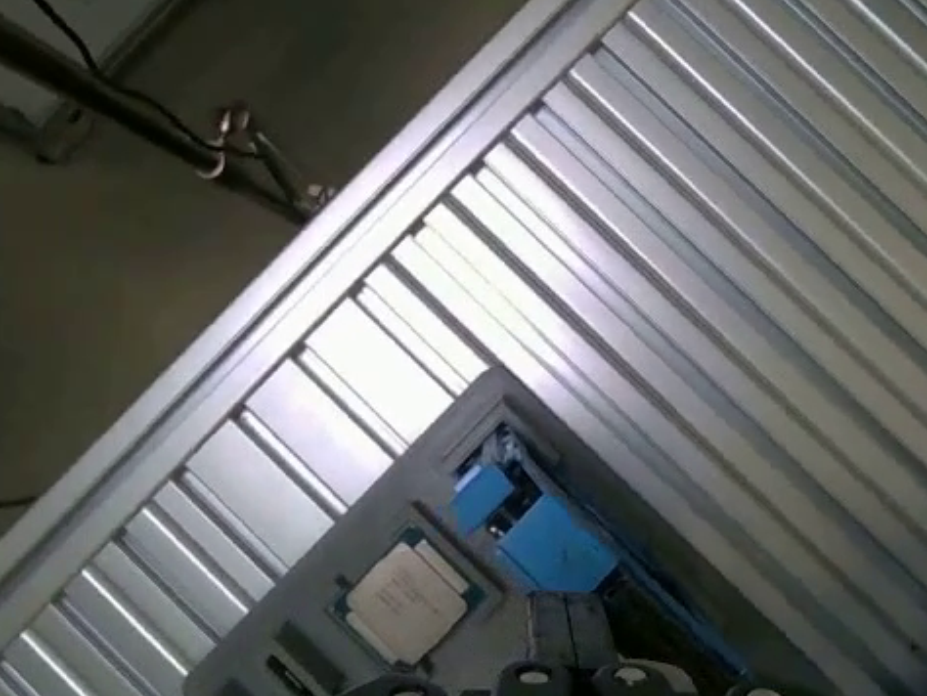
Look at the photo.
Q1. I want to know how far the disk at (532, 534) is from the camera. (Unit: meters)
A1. 0.192 m

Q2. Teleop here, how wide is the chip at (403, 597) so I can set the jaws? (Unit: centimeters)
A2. 4.8 cm

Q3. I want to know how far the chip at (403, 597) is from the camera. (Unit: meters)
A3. 0.327 m

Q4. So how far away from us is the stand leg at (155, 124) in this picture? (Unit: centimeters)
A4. 42.6 cm

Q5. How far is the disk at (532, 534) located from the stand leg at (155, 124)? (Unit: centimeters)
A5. 34.8 cm

